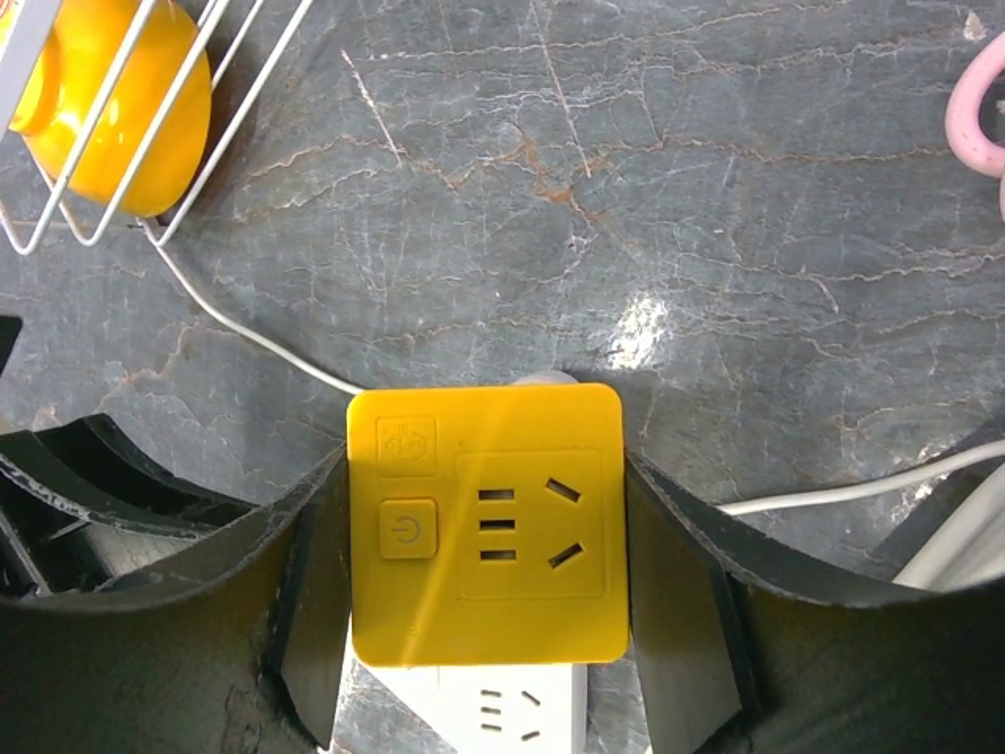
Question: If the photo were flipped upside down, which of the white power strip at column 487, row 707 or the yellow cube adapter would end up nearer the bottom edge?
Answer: the yellow cube adapter

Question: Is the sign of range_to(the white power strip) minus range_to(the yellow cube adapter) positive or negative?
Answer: positive

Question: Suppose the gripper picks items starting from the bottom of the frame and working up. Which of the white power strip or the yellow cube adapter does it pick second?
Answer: the yellow cube adapter

